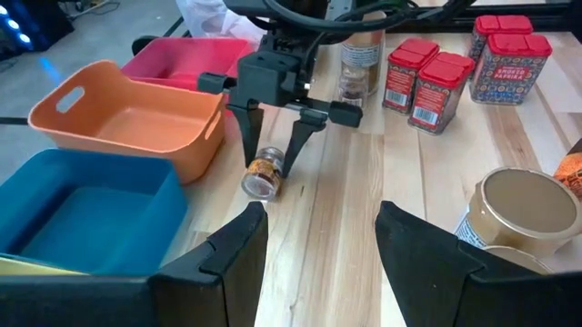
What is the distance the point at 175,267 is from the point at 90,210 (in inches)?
15.13

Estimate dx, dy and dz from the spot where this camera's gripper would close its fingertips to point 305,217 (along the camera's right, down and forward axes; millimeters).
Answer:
(3, 38, 220)

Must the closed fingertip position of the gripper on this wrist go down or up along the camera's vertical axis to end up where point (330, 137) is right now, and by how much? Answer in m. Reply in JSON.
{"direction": "up", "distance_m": 0.059}

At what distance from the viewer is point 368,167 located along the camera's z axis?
1.206 ft

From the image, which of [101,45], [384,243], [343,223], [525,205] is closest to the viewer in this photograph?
[384,243]

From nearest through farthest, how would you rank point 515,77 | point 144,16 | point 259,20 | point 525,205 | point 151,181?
point 525,205 → point 259,20 → point 151,181 → point 515,77 → point 144,16

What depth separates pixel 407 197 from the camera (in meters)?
0.33

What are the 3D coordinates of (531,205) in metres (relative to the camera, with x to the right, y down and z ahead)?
(0.156, 0.026, 0.191)

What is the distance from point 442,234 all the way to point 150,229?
278 millimetres

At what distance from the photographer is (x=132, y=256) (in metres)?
0.26

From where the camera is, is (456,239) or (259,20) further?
(259,20)

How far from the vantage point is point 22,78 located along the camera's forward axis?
99.96 inches

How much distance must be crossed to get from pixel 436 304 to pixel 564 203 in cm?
18.8

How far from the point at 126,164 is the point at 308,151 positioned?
0.727ft

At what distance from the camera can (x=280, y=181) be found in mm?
344

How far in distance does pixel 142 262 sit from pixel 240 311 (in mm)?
252

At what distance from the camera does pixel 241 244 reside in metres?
0.07

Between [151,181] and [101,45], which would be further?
[101,45]

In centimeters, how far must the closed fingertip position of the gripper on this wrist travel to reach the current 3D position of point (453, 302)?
5.4

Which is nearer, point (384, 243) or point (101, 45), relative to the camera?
point (384, 243)

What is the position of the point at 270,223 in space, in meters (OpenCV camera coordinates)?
(-0.025, 0.064, 0.329)

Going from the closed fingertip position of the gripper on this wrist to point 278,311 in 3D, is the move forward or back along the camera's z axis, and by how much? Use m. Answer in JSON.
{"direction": "forward", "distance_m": 0.159}

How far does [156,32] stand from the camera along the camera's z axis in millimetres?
2914

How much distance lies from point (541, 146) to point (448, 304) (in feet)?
1.34

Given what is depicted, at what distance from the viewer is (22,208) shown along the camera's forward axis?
333 mm

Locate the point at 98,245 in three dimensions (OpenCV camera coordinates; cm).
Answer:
(-22.1, 9.0, 33.2)

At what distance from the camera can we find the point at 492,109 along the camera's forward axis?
1.363 ft
